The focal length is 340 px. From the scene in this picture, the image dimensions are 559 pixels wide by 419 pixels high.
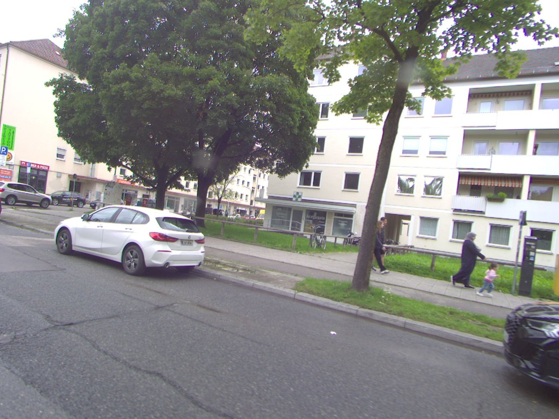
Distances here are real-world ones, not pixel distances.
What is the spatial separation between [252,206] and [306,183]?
136ft

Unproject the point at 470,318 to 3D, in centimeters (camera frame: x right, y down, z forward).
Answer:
(388, 214, 723)

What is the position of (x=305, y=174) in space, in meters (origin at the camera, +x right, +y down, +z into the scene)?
(2.62, -3.40, 35.13)

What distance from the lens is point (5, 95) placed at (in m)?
33.8

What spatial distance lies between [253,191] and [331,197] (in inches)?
1945

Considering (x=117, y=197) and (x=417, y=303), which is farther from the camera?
(x=117, y=197)

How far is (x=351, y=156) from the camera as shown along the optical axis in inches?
1152

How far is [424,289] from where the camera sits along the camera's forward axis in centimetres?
945

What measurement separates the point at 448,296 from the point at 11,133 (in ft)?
138

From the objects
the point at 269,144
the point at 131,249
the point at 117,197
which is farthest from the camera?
the point at 117,197

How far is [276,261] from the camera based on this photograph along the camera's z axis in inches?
449

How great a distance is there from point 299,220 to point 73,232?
2362cm

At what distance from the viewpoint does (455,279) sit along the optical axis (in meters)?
10.8

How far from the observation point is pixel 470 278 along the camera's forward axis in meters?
10.7

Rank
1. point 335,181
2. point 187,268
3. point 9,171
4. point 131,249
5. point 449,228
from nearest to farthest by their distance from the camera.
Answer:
point 131,249 < point 187,268 < point 449,228 < point 335,181 < point 9,171

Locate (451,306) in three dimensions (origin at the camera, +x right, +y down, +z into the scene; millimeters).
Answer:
(3801, 2085, 7848)

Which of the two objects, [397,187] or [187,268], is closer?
[187,268]

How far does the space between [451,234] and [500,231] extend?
2.92 meters

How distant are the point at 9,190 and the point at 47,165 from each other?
16.1 metres

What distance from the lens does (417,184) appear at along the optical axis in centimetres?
2681

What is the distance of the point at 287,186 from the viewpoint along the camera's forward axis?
31717 mm

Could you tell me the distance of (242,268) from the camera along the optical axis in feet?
31.8

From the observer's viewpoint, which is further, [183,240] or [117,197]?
[117,197]
